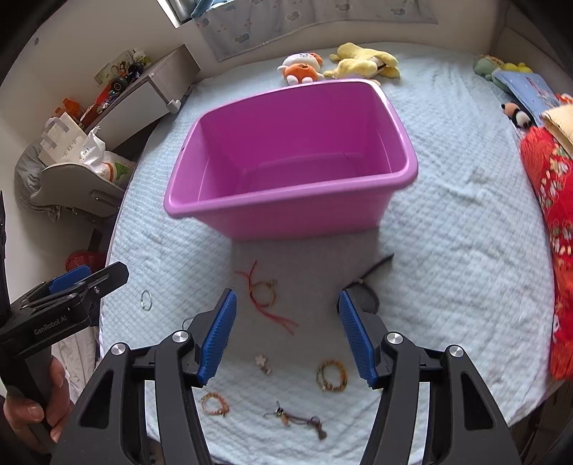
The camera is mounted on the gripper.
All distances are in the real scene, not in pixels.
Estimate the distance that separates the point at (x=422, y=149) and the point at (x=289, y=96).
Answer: Approx. 33.3 centimeters
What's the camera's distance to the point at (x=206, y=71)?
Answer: Approx. 84.2 centimeters
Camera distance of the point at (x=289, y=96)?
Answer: Approx. 34.3 centimeters
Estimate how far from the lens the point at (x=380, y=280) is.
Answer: Approx. 35.4 centimeters
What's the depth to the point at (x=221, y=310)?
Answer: Approx. 9.8 centimeters
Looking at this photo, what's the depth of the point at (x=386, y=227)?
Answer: Approx. 38.4 centimeters
